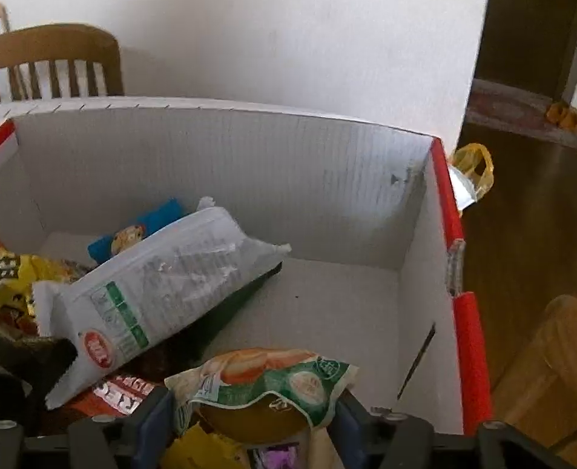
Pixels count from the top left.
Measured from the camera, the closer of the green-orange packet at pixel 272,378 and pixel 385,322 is the green-orange packet at pixel 272,378.
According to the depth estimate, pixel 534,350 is 30.7 centimeters from the camera.
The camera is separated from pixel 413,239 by 27.0 centimeters.
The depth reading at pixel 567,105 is 230.4 centimeters.
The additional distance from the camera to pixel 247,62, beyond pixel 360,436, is 101.1 centimeters.
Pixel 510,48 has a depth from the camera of 231.5 centimeters.
